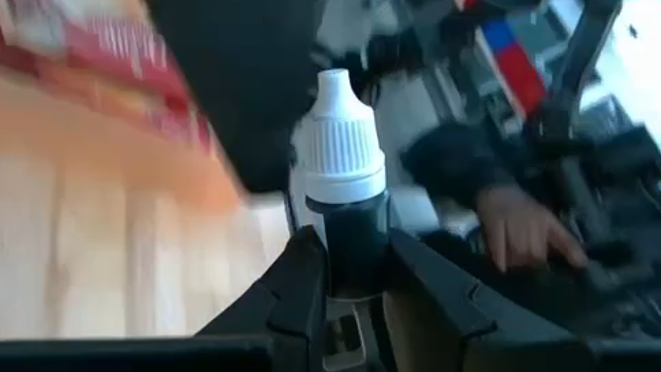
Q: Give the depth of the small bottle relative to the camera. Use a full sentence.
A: The range from the camera to the small bottle is 0.090 m.
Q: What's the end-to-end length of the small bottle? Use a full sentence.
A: The true length of the small bottle, not its pixel size, is 0.049 m.
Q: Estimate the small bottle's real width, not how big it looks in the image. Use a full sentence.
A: The physical width of the small bottle comes out to 0.017 m.
